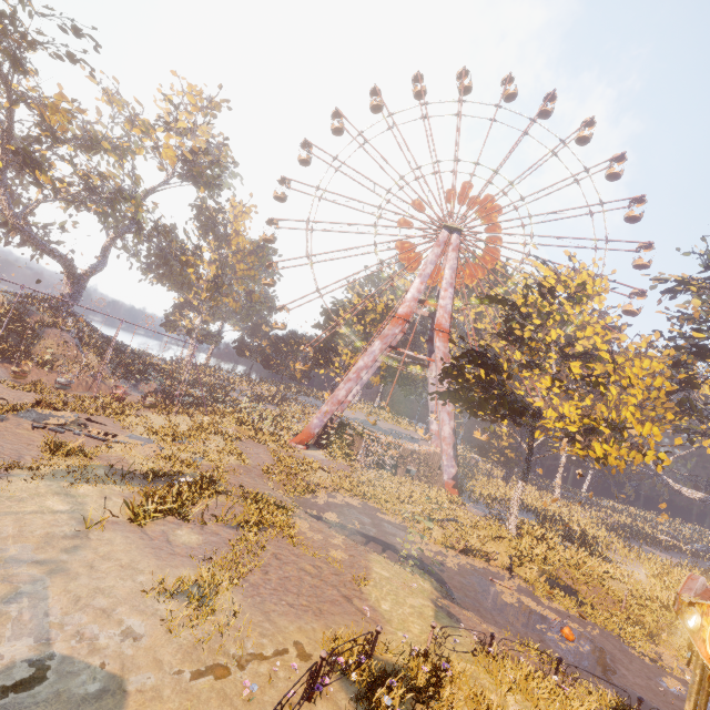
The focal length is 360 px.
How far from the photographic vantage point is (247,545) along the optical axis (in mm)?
12273

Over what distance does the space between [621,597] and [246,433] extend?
2789 centimetres

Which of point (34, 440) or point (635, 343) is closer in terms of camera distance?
point (34, 440)

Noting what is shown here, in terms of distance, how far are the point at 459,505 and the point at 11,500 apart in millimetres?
30132

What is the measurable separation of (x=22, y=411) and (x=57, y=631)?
51.1 ft

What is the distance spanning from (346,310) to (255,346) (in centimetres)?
2395

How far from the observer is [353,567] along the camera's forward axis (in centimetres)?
1331

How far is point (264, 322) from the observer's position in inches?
2771

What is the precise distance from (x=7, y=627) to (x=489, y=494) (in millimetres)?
41601

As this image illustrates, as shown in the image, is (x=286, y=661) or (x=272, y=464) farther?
(x=272, y=464)

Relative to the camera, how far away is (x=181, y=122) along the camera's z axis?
42688mm

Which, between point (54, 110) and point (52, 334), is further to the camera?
point (52, 334)

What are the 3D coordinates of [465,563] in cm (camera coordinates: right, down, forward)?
(604, 1139, 1944)

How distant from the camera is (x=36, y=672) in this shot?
5.95 metres

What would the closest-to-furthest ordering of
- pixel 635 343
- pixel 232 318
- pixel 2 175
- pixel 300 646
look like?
pixel 300 646
pixel 635 343
pixel 2 175
pixel 232 318

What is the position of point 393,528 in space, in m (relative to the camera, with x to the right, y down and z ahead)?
(2.27, 10.29, 21.05)

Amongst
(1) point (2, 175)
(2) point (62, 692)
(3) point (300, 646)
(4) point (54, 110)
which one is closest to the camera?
(2) point (62, 692)

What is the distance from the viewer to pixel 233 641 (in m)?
7.97

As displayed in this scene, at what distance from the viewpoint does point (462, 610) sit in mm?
13758

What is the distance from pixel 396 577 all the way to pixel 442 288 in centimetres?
2909

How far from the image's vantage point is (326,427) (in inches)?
1531

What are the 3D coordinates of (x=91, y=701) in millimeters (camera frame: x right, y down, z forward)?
(-4305, 5665, 5801)

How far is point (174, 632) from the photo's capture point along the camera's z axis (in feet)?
25.1
